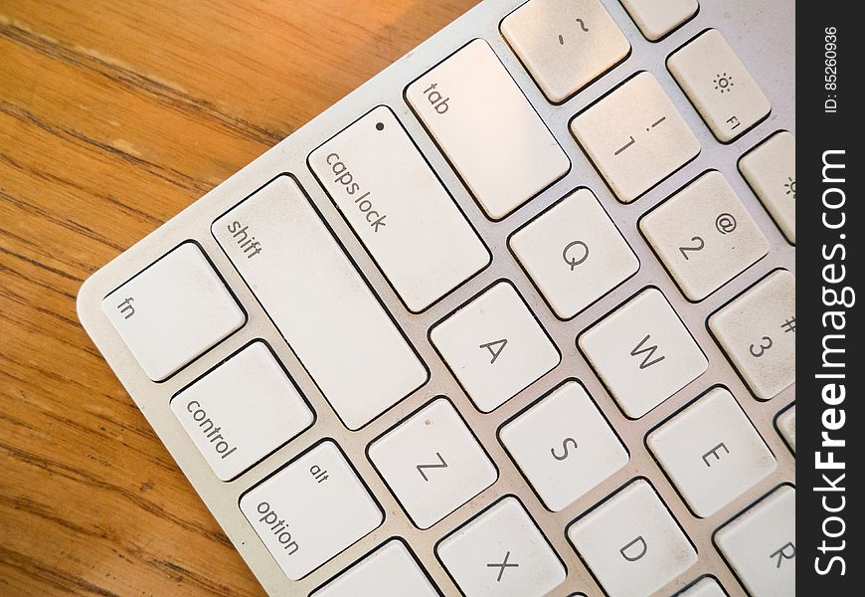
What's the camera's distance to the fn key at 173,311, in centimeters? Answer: 15.1 cm
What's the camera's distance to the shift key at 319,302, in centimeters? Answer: 15.0 cm
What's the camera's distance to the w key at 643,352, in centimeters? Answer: 14.9 cm
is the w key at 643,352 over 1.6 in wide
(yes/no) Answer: No
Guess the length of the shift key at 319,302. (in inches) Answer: 1.5 in
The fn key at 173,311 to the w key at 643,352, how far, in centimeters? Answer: 7.4 cm
